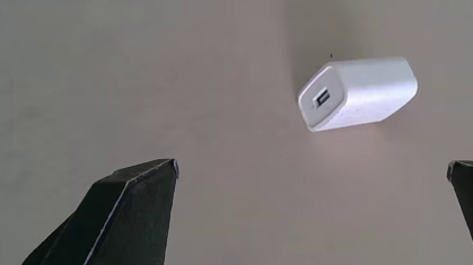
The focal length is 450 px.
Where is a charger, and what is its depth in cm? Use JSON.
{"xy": [359, 95], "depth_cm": 20.7}
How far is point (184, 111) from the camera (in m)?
0.210
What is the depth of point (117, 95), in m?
0.196
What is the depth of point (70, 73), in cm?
18.9
